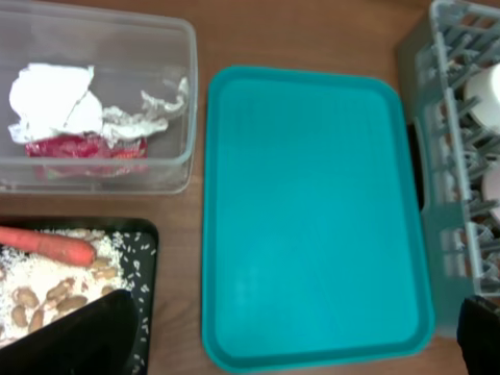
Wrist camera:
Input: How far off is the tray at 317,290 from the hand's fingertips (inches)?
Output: 14.3 in
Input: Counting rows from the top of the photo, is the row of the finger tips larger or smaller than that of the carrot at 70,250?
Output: larger
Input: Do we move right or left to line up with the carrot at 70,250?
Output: left
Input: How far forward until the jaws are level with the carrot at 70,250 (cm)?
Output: 22.6 cm
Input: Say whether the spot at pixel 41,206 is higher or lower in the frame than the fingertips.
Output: higher
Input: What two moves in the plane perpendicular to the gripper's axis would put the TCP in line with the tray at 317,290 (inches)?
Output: 0.9 in right, then 9.5 in down
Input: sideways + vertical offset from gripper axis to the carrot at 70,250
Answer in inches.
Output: 9.8 in left, then 5.9 in down
